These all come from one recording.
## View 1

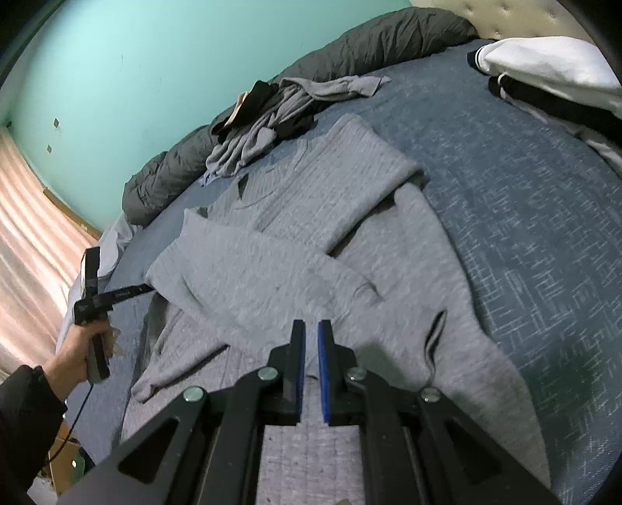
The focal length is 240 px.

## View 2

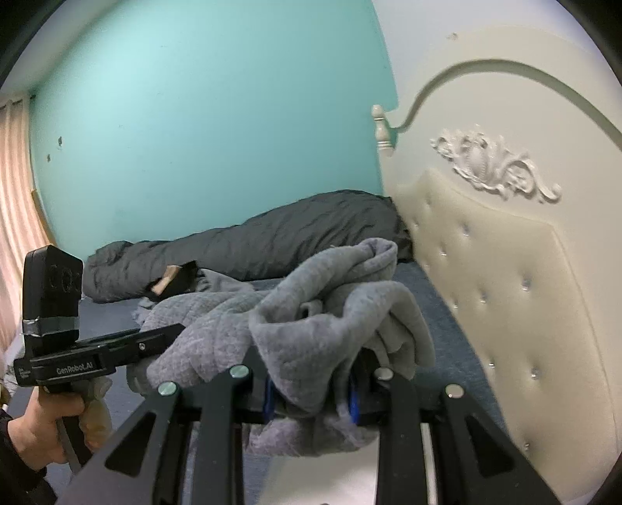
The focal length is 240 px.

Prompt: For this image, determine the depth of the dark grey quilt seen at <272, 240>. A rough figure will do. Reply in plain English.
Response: Seen from the camera, the dark grey quilt seen at <272, 240> lies at a depth of 34 in.

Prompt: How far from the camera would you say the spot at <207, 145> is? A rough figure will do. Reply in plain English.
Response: In camera coordinates, the spot at <207, 145> has a depth of 40 in.

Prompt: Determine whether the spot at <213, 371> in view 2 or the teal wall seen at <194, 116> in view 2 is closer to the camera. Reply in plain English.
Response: Looking at the spot at <213, 371> in view 2 and the teal wall seen at <194, 116> in view 2, the camera sits closer to the spot at <213, 371> in view 2.

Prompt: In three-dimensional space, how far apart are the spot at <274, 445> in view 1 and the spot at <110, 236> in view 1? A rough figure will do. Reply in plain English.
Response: From the spot at <274, 445> in view 1 to the spot at <110, 236> in view 1 it is 66 in.

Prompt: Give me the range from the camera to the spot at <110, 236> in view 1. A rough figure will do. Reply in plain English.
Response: In camera coordinates, the spot at <110, 236> in view 1 has a depth of 45 in.

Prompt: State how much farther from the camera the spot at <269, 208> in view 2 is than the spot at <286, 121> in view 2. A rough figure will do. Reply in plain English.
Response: The camera's distance to the spot at <269, 208> in view 2 is greater than its distance to the spot at <286, 121> in view 2 by 8 in.

